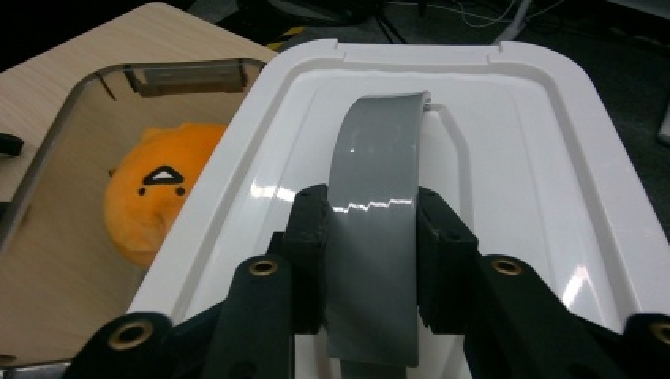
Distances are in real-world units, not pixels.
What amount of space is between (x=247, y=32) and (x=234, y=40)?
4.213ft

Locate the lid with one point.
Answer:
(522,149)

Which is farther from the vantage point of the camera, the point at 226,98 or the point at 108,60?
the point at 108,60

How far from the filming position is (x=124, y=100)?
0.295 meters

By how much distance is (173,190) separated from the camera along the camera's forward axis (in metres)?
0.237

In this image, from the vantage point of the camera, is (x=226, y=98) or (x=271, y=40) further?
(x=271, y=40)

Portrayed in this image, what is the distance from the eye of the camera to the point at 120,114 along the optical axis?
11.81 inches

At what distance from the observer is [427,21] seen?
70.49 inches

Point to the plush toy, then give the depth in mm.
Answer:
(154,196), 236 mm

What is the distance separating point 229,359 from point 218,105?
30.3 cm

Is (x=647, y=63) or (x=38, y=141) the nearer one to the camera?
(x=38, y=141)

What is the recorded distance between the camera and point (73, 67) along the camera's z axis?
482mm

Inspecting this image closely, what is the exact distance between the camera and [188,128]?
275mm

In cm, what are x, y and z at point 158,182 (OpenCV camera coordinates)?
(-12.3, -0.5, 23.9)

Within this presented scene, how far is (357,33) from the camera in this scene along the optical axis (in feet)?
5.568

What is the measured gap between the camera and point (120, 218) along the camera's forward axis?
0.778ft

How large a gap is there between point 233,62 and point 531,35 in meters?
1.947

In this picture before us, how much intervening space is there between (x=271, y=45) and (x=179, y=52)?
1208mm

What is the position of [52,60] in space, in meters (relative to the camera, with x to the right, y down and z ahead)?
(-0.404, -0.185, 0.489)
